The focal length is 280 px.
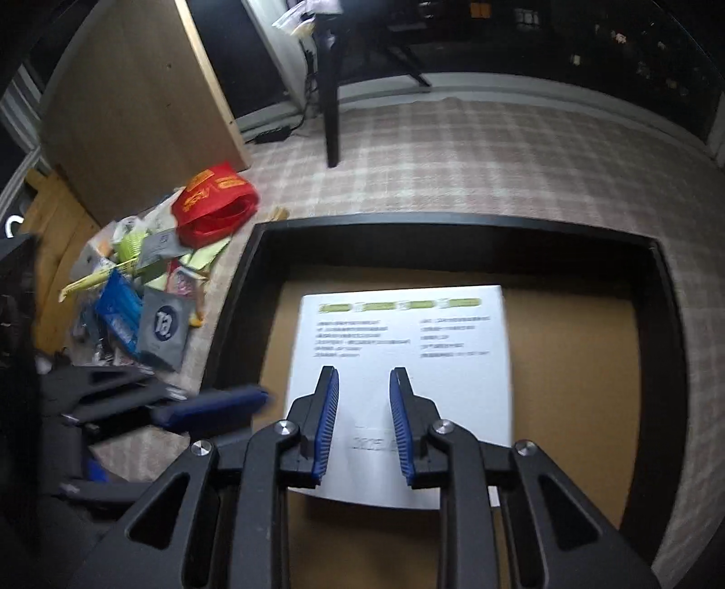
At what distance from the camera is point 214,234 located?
0.863 ft

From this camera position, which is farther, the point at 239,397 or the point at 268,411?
the point at 268,411

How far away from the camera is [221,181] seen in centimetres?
27.4

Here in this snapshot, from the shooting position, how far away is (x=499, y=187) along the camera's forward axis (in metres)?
0.220

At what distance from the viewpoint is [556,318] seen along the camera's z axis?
160 mm

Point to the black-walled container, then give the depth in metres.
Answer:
[453,236], 0.169 metres

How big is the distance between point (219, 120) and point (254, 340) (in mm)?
299

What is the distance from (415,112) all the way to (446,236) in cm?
24.7

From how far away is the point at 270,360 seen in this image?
7.99 inches

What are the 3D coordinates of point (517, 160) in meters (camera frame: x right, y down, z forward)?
(0.159, -0.147, 0.229)

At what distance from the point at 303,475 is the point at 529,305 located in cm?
17.4

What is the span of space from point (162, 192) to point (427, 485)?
55.8 centimetres

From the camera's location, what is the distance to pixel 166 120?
0.265m

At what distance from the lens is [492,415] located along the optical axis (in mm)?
116

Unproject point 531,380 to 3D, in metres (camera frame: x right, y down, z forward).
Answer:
(0.107, 0.050, 0.149)

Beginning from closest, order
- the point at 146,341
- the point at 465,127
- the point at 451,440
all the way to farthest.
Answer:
the point at 451,440, the point at 146,341, the point at 465,127

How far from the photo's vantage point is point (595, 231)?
0.133 m

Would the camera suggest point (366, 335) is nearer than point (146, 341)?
Yes
